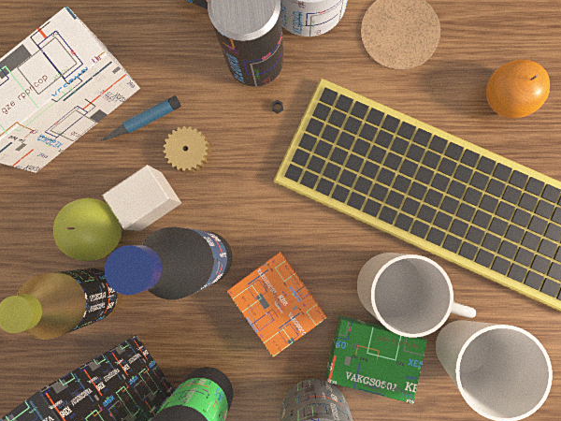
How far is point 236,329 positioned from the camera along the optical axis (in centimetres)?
48.5

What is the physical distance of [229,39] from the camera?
39.2cm

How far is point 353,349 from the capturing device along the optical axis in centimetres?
45.0

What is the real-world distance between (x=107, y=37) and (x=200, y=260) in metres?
0.33

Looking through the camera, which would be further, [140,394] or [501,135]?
[501,135]

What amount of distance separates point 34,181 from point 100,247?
138 millimetres

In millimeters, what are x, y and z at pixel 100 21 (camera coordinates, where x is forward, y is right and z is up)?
(518, -215, 225)

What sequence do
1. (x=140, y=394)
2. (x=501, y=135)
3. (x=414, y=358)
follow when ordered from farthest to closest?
1. (x=501, y=135)
2. (x=414, y=358)
3. (x=140, y=394)

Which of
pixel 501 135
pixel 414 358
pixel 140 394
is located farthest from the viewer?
pixel 501 135

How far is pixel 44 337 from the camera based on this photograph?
384 millimetres

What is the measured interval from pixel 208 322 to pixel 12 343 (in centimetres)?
22.7

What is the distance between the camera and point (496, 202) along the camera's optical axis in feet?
1.54

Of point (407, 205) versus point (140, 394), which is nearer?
point (140, 394)

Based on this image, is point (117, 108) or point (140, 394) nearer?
point (140, 394)

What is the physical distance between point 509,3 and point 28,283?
0.59m

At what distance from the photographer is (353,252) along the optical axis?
48.7 cm

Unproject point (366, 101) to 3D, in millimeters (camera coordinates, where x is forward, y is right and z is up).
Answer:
(486, 98, 123)

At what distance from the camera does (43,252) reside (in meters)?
0.50

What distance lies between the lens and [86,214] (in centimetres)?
44.1

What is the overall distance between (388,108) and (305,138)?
100 millimetres

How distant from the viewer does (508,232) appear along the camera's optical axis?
1.530ft

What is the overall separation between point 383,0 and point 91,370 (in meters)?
0.49

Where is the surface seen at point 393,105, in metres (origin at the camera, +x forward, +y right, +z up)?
(0.498, 0.131, 0.122)
